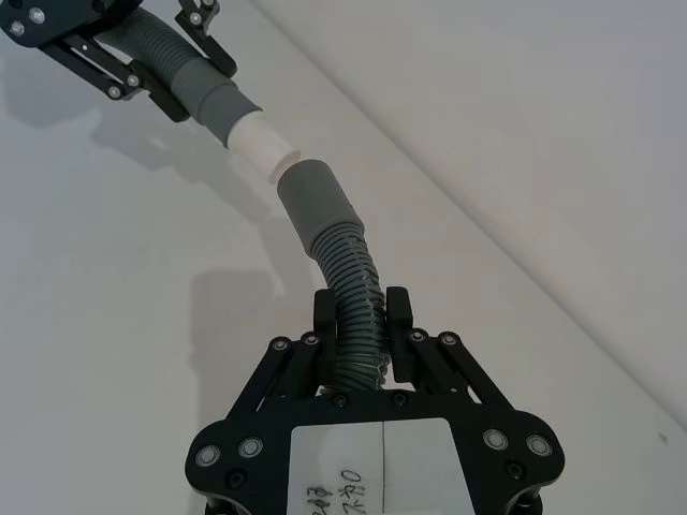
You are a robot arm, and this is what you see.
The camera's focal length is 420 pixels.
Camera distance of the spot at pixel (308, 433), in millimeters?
107 millimeters
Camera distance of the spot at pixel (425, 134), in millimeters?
418 millimeters
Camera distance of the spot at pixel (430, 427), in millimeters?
108 millimeters
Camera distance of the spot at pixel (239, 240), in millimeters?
297 millimeters
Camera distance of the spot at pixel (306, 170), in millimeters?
183 millimeters
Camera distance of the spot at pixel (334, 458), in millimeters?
100 millimeters
